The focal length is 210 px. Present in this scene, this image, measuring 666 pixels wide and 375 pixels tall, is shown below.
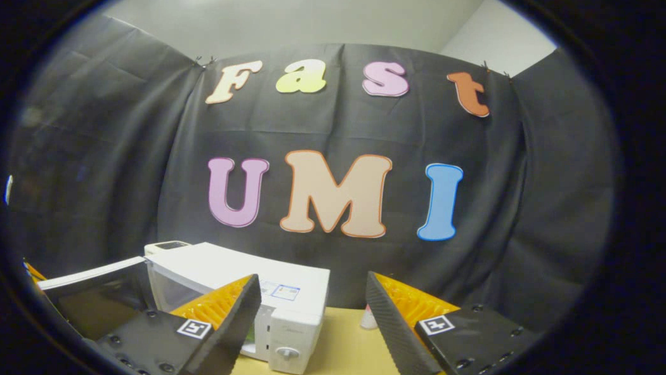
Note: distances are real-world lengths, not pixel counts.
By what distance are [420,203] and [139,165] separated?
4.058 feet

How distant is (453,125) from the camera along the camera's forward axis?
69.1 cm

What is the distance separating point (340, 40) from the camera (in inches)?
33.03

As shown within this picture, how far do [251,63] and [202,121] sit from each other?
437 millimetres

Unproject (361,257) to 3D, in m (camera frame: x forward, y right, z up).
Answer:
(0.686, 0.106, -0.283)

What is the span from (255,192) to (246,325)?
0.696 metres

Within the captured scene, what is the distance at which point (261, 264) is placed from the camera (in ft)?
1.655

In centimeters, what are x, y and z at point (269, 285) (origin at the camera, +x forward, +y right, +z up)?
(38.3, -13.6, -24.7)

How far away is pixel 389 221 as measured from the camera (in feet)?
2.261

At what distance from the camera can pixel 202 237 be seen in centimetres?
74.0

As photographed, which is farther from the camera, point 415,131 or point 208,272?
point 415,131

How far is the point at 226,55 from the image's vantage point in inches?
35.07

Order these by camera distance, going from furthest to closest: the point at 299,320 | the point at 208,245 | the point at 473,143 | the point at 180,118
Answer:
the point at 180,118 → the point at 473,143 → the point at 208,245 → the point at 299,320

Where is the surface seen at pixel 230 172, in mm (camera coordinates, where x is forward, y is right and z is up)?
(756, -419, 73)

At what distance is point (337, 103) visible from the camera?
74.8 cm

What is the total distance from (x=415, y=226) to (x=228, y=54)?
1.481 meters

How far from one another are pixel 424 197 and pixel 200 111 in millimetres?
1122

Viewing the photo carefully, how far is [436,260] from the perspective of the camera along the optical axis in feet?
2.175

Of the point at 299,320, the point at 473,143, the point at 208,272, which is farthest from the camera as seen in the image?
the point at 473,143

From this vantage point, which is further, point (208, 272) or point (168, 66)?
point (168, 66)

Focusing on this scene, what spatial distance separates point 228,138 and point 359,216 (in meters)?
0.653

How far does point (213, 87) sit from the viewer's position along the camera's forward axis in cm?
82.2

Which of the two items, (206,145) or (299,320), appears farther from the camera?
(206,145)
